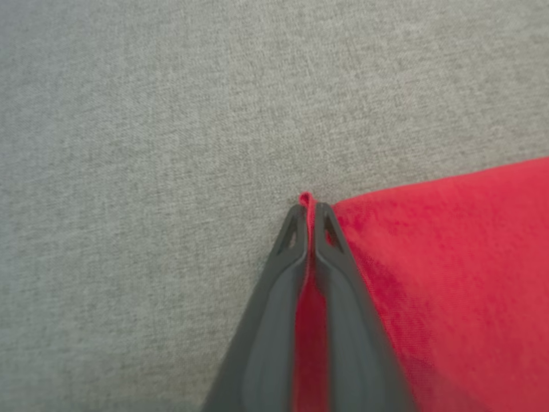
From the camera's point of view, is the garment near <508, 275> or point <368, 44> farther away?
Point <368, 44>
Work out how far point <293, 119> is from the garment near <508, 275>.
88 millimeters
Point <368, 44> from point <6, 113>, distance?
161 millimeters
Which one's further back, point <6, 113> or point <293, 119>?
Point <6, 113>
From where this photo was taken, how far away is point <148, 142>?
111 millimeters
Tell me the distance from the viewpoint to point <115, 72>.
122 millimeters
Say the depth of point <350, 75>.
102 millimeters
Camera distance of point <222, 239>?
97 millimeters
